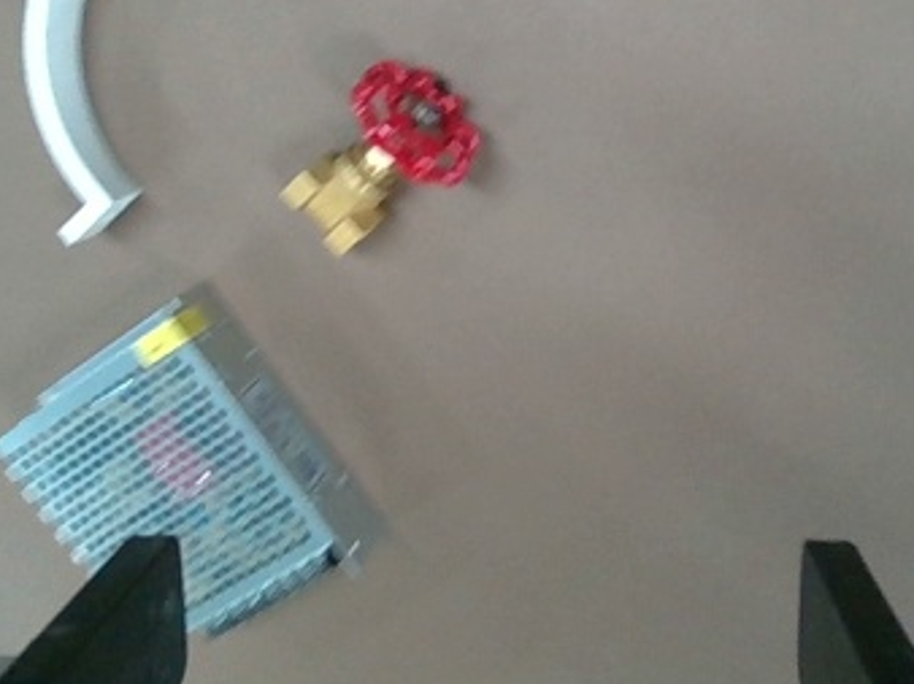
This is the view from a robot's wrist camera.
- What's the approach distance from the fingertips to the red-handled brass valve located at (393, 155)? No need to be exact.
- 0.20m forward.
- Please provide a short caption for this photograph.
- Hardware items on a plain surface
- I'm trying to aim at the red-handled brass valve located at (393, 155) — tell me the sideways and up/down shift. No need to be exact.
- Move 0.05m to the left and 0.06m up.
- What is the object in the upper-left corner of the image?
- It is a curved, silver-coloured piece that resembles a metal handle.
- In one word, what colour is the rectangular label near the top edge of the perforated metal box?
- Yellow
